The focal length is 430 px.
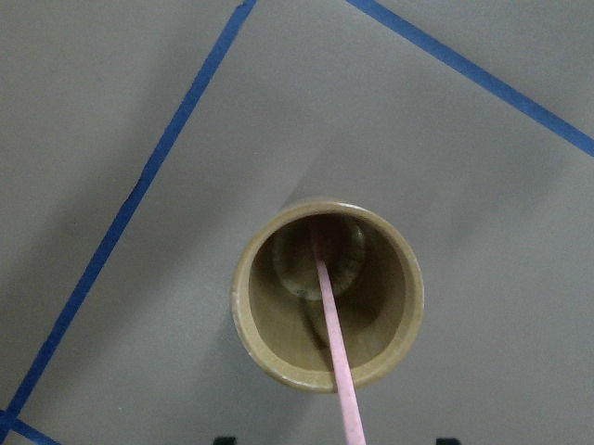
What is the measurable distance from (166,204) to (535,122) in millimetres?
267

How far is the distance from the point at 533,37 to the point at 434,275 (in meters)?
0.178

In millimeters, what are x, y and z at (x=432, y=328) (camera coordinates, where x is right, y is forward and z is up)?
(99, 313, -79)

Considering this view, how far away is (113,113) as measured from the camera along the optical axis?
0.303 meters

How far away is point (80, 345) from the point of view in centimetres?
32.0

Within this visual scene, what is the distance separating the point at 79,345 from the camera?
1.049 feet

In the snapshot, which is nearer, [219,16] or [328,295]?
[328,295]

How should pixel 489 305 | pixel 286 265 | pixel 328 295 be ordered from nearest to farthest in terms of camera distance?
pixel 328 295 → pixel 286 265 → pixel 489 305

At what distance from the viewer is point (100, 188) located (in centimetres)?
30.9

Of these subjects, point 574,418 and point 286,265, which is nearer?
point 286,265

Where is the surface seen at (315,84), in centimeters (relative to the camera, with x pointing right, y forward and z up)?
(1.3, 29.9, 9.5)

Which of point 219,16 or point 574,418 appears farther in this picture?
point 574,418

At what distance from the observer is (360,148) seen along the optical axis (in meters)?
0.303

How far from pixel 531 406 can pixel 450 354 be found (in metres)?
0.073

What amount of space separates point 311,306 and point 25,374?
22.6 cm

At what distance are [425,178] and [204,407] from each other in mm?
235

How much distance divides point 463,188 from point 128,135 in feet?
0.791

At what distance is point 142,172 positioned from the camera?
0.307 meters

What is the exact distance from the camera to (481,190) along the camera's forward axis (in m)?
0.303

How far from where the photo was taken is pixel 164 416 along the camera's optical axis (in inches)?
12.74

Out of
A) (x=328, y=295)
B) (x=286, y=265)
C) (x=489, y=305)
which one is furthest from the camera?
(x=489, y=305)

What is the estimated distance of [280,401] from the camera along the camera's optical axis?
12.63 inches

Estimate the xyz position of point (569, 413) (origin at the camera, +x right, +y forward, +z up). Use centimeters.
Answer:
(20.3, 31.7, -14.3)
